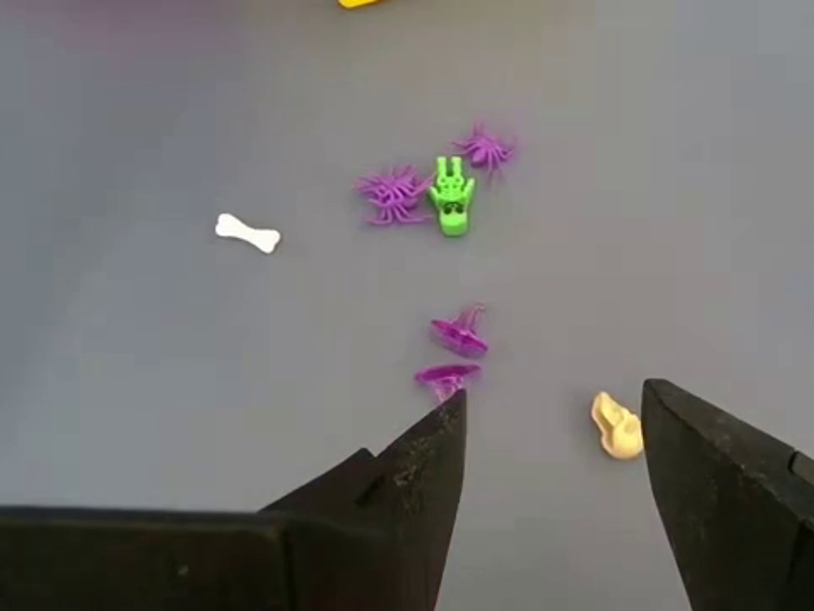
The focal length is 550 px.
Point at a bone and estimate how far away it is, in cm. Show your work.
Position in the image: (233, 228)
Edge pixels: (218, 222), (276, 244)
Apparent size = √((276 − 218)² + (244 − 222)²) = 62 px
Physical size ≈ 2.5 cm
Depth = focal length × physical size ÷ apparent size = 550 × 2.5 ÷ 62 = 22.2 cm
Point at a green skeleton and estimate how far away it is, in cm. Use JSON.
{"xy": [455, 187], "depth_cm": 23.0}
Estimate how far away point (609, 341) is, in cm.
21.9
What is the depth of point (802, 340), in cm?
22.9
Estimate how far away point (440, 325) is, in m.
0.210
